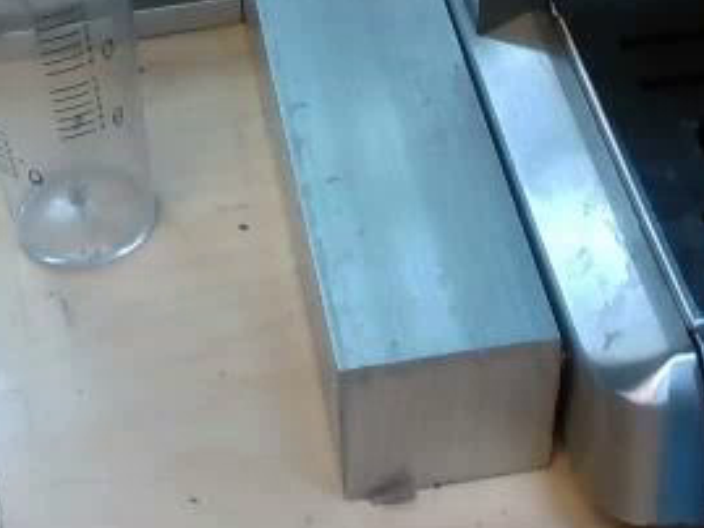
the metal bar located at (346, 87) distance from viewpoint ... 40.8 cm
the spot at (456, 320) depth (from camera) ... 35.4 cm
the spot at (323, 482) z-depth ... 38.7 cm
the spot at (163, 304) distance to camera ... 42.8 cm
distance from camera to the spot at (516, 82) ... 40.5 cm
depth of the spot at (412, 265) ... 36.6 cm
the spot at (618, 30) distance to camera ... 40.9 cm
